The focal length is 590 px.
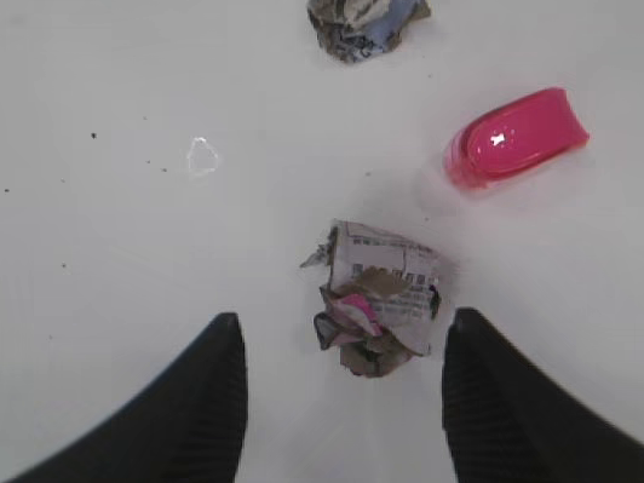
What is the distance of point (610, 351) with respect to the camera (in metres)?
0.183

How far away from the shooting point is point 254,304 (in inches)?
7.81

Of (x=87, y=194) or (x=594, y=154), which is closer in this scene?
(x=594, y=154)

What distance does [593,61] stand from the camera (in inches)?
7.35

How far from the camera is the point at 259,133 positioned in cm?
20.1

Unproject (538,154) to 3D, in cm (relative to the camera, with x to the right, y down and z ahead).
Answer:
(5.7, -2.3, 15.5)

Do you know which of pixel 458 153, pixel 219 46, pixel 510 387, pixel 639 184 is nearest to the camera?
pixel 510 387

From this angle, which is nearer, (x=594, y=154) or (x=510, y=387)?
(x=510, y=387)

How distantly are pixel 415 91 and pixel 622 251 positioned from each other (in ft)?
0.271

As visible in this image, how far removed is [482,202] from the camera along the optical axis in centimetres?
19.0

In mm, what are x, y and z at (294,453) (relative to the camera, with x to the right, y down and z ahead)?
(-8, 67, 195)

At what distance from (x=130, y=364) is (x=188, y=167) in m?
0.068

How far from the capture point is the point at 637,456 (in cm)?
7.1

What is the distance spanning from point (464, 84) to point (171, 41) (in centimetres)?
10.2

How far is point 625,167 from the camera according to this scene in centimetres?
18.4

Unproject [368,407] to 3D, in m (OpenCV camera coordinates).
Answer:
(0.015, 0.052, 0.192)

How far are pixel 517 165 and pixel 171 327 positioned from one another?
0.400 feet

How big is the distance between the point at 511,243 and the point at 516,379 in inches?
4.13

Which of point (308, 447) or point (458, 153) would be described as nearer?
point (458, 153)

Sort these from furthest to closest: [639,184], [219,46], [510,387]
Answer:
[219,46], [639,184], [510,387]

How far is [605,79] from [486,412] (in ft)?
0.453

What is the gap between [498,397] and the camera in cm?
8.7

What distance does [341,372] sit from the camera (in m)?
0.194
